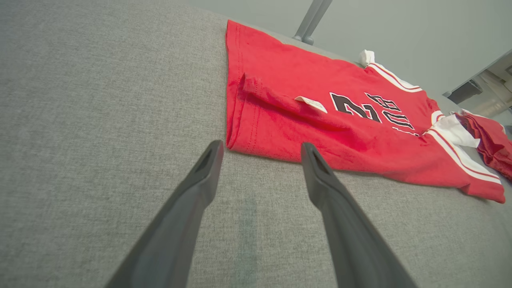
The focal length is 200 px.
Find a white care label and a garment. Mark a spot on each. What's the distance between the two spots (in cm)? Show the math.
White care label: pixel (315, 104), depth ≈ 18.9 cm
Garment: pixel (363, 114), depth ≈ 25.9 cm
Offset across the image ≈ 8.7 cm
Depth offset = 25.9 - 18.9 = 7.0 cm
Straight-line distance = √(offset across the image² + depth offset²) = √(8.7² + 7.0²) = 11.2 cm
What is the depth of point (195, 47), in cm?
22.2
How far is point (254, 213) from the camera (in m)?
0.147
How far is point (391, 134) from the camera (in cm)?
23.8
